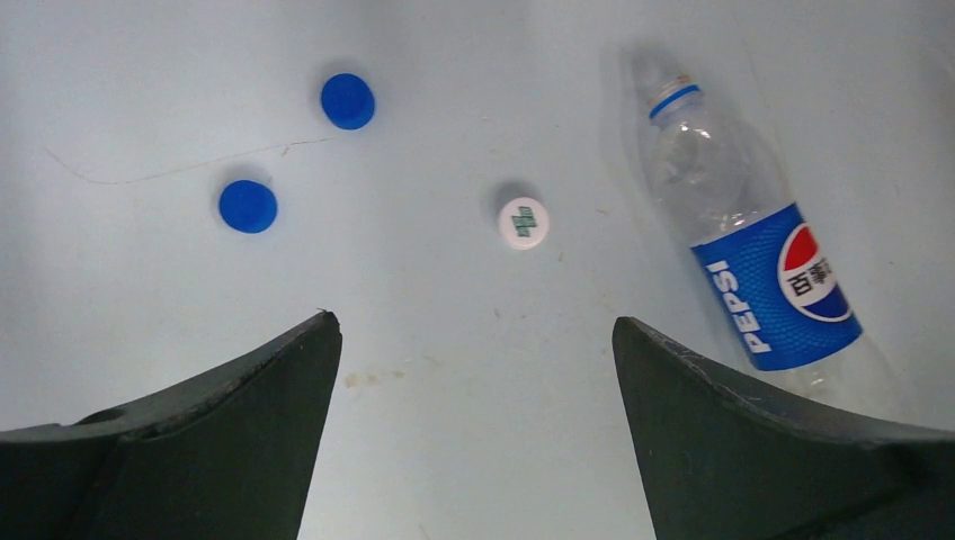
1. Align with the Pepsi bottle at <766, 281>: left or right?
Right.
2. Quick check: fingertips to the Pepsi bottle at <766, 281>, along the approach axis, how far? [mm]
70 millimetres along the approach axis.
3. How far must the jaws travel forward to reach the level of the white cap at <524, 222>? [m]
Estimated 0.122 metres.
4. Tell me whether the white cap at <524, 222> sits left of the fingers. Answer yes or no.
No
